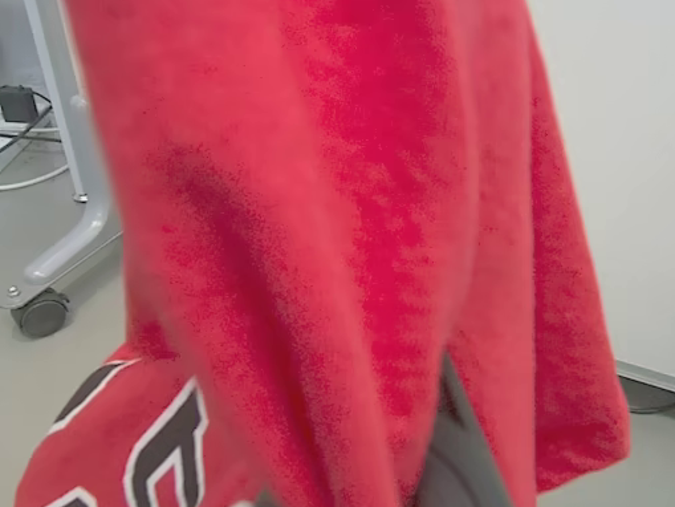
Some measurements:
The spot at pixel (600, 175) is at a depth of 0.57 m.
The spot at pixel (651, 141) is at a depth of 0.53 m.
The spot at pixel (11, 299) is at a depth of 0.79 m.
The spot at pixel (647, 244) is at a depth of 0.58 m.
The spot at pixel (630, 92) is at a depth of 0.52 m.
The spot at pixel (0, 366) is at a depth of 0.78 m.
